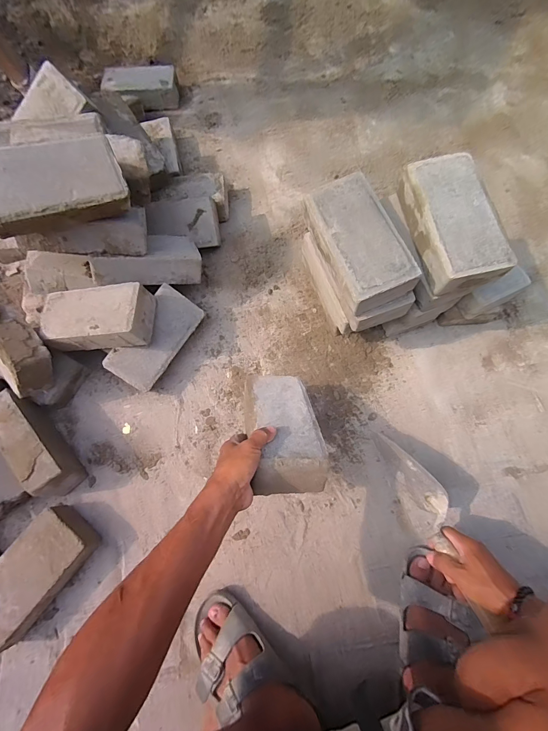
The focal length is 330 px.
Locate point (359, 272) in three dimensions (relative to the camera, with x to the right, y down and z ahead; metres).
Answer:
(0.127, -0.138, 0.486)

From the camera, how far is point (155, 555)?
32.5 cm

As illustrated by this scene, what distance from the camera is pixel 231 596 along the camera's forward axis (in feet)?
1.83

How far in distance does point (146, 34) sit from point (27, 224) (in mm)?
943

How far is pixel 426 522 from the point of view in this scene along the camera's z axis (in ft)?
1.92

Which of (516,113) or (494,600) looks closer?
(494,600)

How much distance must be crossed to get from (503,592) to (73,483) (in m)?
0.70

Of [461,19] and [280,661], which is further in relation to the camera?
[461,19]

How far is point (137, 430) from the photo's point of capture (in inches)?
27.19

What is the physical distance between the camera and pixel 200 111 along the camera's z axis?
37.41 inches

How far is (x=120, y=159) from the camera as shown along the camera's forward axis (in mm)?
584

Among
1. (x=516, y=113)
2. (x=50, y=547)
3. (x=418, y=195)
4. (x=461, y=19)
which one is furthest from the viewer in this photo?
(x=461, y=19)

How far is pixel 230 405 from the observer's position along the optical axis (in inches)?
27.36

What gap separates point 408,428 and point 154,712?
0.63m

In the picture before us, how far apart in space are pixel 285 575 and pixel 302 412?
302mm

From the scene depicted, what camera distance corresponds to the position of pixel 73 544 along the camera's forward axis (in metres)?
0.56

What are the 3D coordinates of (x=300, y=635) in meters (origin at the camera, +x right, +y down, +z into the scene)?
(0.044, 0.445, 0.538)

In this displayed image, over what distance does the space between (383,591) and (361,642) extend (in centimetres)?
8.3

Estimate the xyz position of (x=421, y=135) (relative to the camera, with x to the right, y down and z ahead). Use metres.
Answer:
(0.389, -0.605, 0.861)

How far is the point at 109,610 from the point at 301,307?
1.998 feet

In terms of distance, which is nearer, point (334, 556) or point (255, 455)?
point (255, 455)

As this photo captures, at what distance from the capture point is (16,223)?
19.83 inches

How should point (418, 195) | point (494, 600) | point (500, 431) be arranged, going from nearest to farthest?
point (494, 600) → point (418, 195) → point (500, 431)
